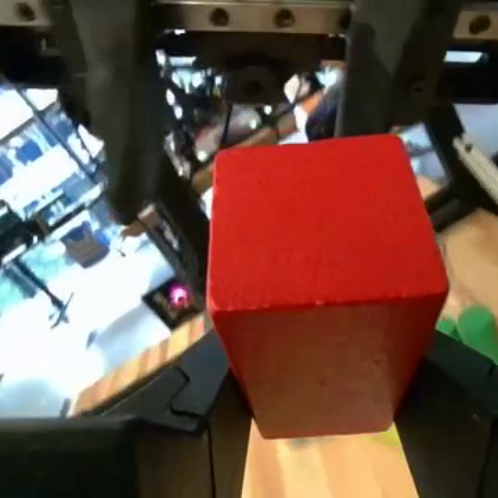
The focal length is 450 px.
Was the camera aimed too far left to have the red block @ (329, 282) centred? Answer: yes
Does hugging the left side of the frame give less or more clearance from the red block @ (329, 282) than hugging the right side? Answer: more
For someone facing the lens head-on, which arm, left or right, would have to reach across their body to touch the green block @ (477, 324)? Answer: right
